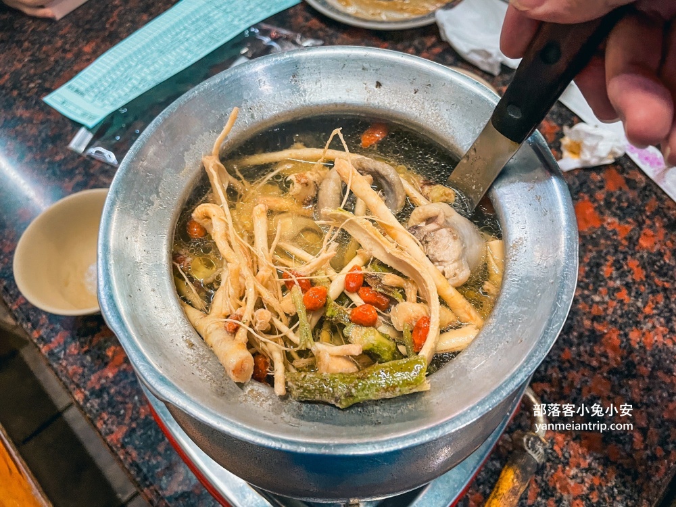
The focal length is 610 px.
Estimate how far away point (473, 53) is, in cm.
58.6
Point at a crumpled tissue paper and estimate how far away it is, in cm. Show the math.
Location: (589, 147)
Edge pixels: (562, 150), (624, 142)
Apparent span = √((624 - 562)² + (150 - 142)²) = 63 px
Physical span ≈ 5.4 cm
Distance = focal length · physical span / apparent span = 610 · 5.4 / 63 = 52.3 cm
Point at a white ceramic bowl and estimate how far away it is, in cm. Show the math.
Location: (61, 255)
Edge pixels: (48, 310), (78, 192)
Apparent span = √((78 - 48)² + (310 - 192)²) = 122 px
Physical span ≈ 9.6 cm
Distance = focal length · physical span / apparent span = 610 · 9.6 / 122 = 48.0 cm
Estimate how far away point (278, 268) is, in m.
0.35
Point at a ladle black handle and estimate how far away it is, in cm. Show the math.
Location: (547, 72)
Edge pixels: (499, 130), (620, 7)
Apparent span = √((620 - 499)² + (130 - 7)²) = 173 px
Physical span ≈ 8.7 cm
Distance = focal length · physical span / apparent span = 610 · 8.7 / 173 = 30.7 cm
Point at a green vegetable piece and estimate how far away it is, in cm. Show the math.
Location: (359, 382)
Edge pixels: (289, 391), (424, 376)
Apparent span = √((424 - 289)² + (391 - 376)²) = 136 px
Physical span ≈ 6.9 cm
Distance = focal length · physical span / apparent span = 610 · 6.9 / 136 = 30.9 cm
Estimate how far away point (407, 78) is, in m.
0.40
